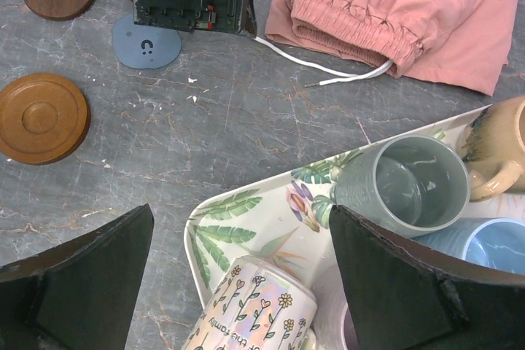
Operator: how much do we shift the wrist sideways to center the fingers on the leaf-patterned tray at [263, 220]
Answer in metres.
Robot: 0.024m right, roughly.
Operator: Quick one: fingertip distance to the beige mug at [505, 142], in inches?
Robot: Distance is 11.8in.
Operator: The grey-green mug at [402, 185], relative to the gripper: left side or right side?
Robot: right
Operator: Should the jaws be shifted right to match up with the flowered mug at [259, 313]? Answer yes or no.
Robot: yes
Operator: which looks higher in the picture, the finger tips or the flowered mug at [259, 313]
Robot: The finger tips are higher in the picture.
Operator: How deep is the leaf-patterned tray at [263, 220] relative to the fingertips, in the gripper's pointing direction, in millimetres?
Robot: 101mm more.
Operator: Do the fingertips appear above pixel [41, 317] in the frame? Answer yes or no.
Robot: Yes.
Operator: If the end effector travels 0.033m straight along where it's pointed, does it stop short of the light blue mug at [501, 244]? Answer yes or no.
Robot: yes
